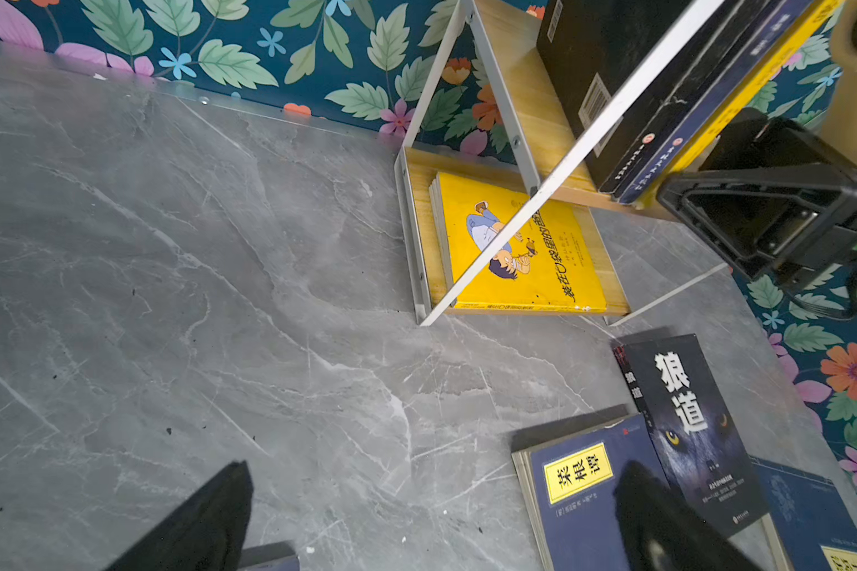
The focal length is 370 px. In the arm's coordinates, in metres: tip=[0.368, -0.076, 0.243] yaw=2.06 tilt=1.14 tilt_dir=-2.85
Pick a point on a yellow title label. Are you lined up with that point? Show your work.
Yellow title label: pixel (577, 471)
Spot straight below the gripper: (298, 538)
Offset right in the image ~ 0.249 m
Offset up in the image ~ 0.052 m
Image right, in the arm's axes = (cos(yaw), sin(yaw)) = (cos(2.06), sin(2.06)) = (-0.470, 0.883)
Image up, in the arm's axes = (-sin(yaw), cos(yaw)) = (-0.883, -0.470)
Move = offset right * image right + offset up * image up = 0.249 * (-0.470, 0.883) + 0.052 * (-0.883, -0.470) = (-0.163, 0.195) m
Target = tip + move = (0.368, -0.076) + (-0.163, 0.195) = (0.205, 0.119) m
Length of the move = sqrt((-0.163)**2 + 0.195**2) = 0.254 m
Lined up (within 0.02 m)? 0.254 >= 0.02, so no
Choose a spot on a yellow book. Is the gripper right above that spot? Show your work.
Yellow book: pixel (541, 275)
Spot straight below the gripper: (298, 538)
Offset right in the image ~ 0.208 m
Offset up in the image ~ 0.230 m
Image right, in the arm's axes = (cos(yaw), sin(yaw)) = (cos(2.06), sin(2.06)) = (-0.470, 0.883)
Image up, in the arm's axes = (-sin(yaw), cos(yaw)) = (-0.883, -0.470)
Move = offset right * image right + offset up * image up = 0.208 * (-0.470, 0.883) + 0.230 * (-0.883, -0.470) = (-0.301, 0.076) m
Target = tip + move = (0.368, -0.076) + (-0.301, 0.076) = (0.067, 0.000) m
Length of the move = sqrt((-0.301)**2 + 0.076**2) = 0.310 m
Lined up (within 0.02 m)? 0.310 >= 0.02, so no
